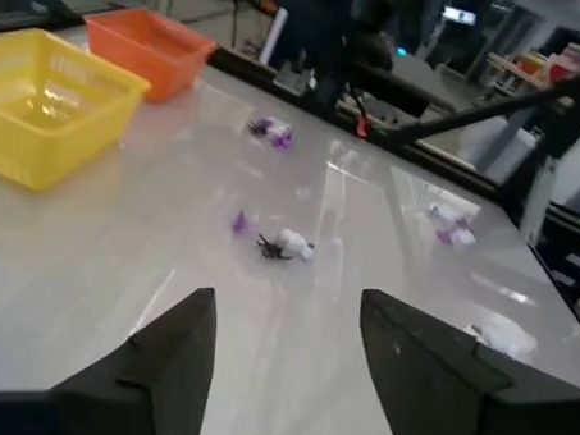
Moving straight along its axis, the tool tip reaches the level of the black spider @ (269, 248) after 22 cm.
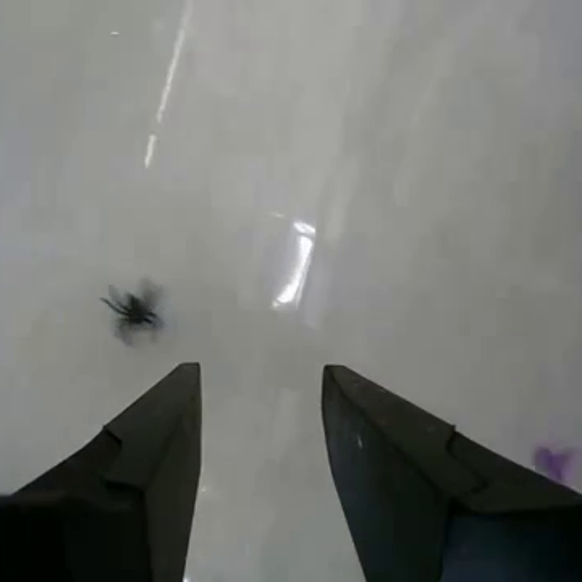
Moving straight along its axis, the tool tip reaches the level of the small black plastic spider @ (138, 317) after 16 cm.
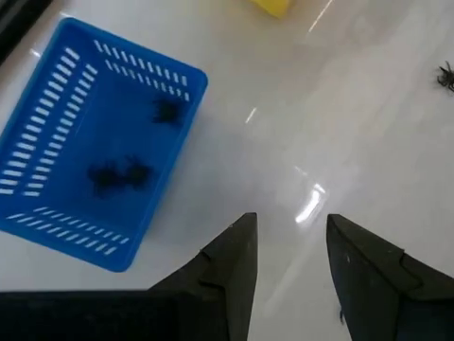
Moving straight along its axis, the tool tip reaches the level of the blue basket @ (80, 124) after 16 cm.
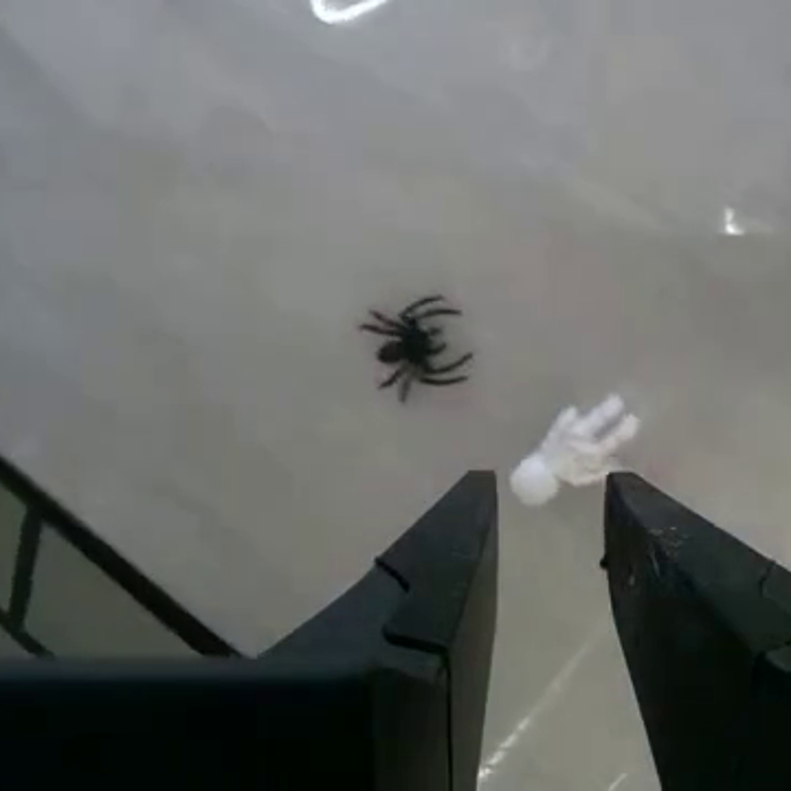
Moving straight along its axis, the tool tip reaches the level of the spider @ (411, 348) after 9 cm.
